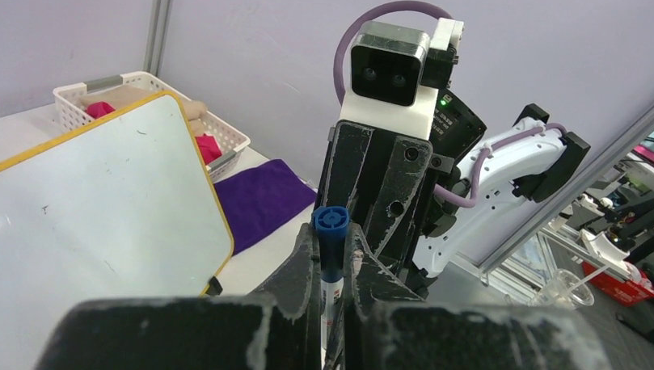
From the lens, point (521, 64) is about 66.1 cm away.
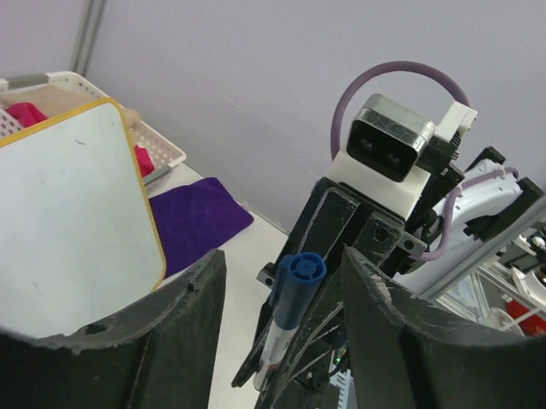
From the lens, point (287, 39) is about 74.2 cm away.
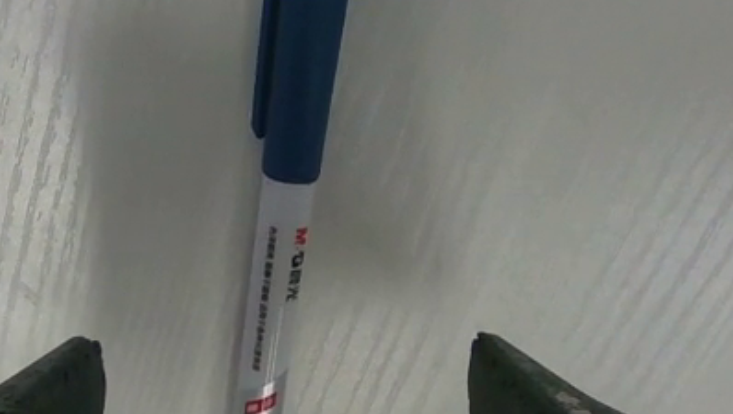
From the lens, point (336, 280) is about 16.1 cm away.
